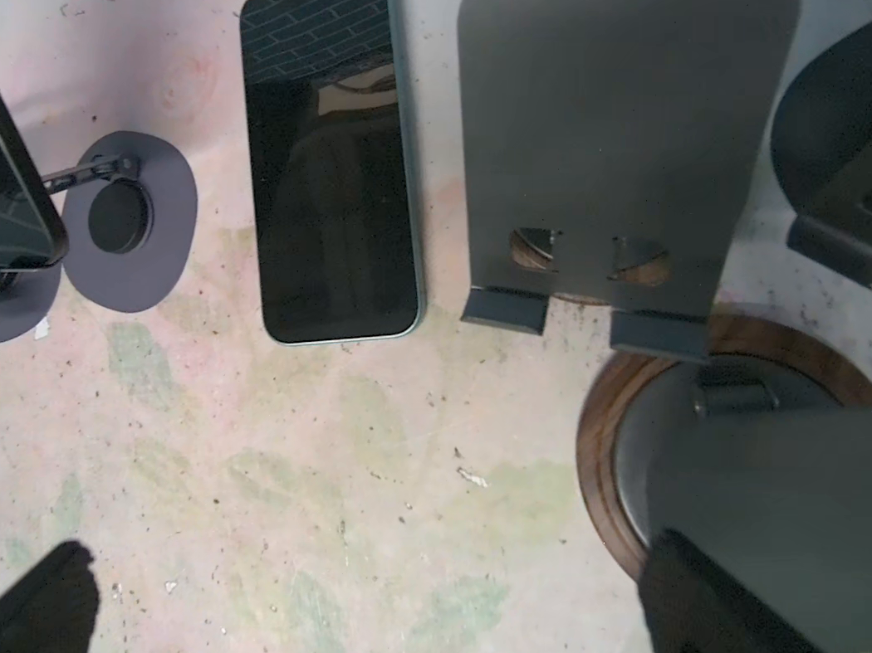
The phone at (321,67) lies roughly 0.188 meters from the fingertips.
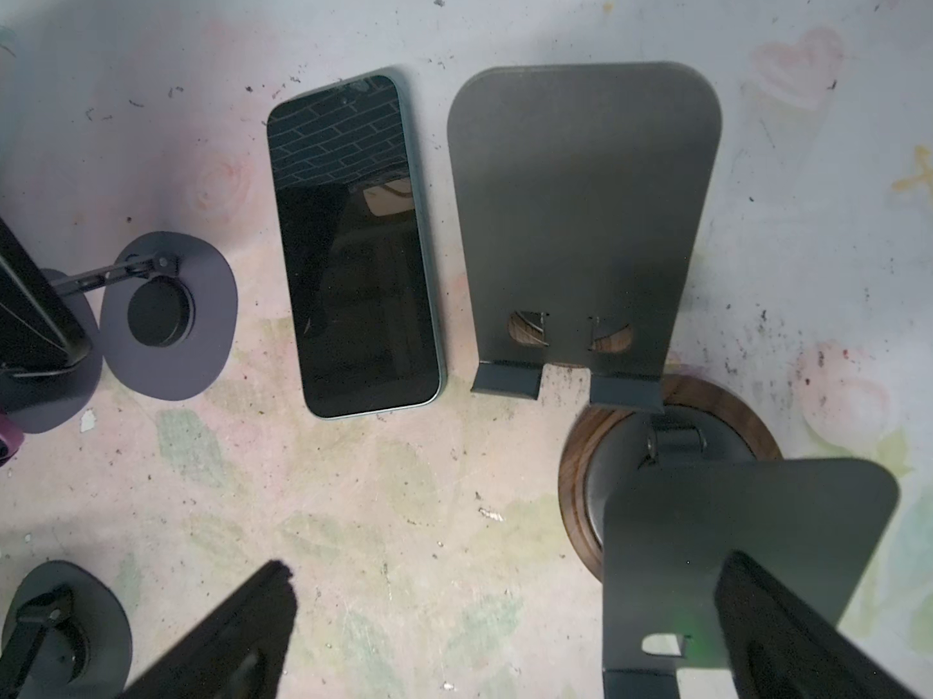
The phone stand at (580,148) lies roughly 0.098 meters from the fingertips.
